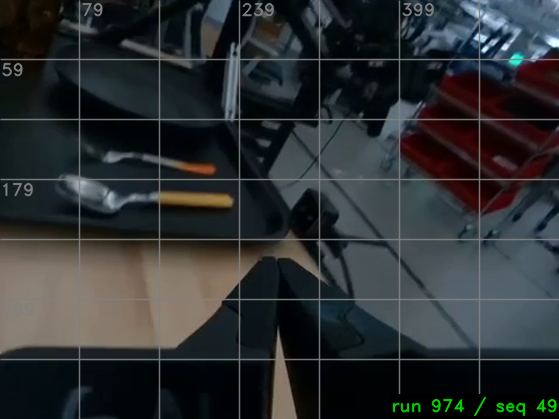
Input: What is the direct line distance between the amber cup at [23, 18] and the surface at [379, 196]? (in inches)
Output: 115.1 inches.
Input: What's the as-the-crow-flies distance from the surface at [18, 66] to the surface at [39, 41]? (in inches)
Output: 2.8 inches.
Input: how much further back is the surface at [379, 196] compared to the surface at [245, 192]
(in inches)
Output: 106.0 inches.
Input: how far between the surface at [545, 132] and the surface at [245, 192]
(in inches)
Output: 132.9 inches.
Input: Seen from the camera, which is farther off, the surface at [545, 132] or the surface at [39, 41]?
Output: The surface at [545, 132].
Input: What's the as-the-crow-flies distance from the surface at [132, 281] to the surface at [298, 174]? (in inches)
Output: 98.9 inches.
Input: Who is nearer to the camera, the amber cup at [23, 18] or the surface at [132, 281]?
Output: The surface at [132, 281].
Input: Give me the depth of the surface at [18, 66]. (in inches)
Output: 18.9 inches.
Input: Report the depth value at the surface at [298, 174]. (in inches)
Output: 109.0 inches.
